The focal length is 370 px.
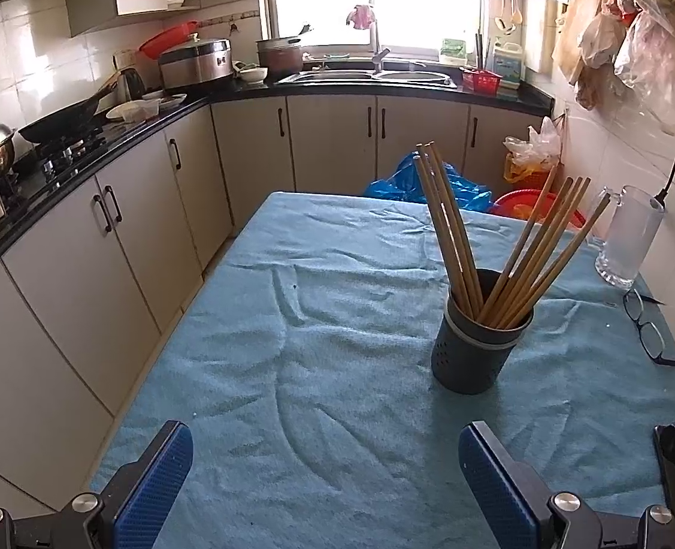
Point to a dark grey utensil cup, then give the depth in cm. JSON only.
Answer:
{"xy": [477, 347], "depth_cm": 29.5}

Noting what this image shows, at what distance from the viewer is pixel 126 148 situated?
98.9cm

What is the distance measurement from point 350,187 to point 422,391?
136.7cm

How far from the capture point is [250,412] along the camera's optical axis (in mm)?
327

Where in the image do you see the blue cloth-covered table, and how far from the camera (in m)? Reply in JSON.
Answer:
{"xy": [330, 464], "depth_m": 0.285}

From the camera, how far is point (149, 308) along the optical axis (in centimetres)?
121.3

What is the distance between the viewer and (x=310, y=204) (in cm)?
64.7

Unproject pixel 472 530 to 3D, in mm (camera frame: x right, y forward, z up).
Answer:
(114, 231, -203)

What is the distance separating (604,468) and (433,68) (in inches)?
72.94

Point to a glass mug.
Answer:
[626,240]

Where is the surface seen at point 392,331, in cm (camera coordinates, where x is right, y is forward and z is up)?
(6.2, 40.9, -6.4)

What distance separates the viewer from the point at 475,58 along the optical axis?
5.091 feet

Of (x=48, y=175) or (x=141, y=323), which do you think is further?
(x=141, y=323)

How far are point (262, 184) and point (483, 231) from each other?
1299 millimetres

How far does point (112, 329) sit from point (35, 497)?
59.1 centimetres

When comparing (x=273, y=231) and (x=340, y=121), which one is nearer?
(x=273, y=231)

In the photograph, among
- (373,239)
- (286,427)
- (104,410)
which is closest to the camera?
(286,427)

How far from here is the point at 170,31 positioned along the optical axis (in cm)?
142.0

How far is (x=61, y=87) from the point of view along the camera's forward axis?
1.10m

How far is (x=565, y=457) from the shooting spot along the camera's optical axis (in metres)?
0.28
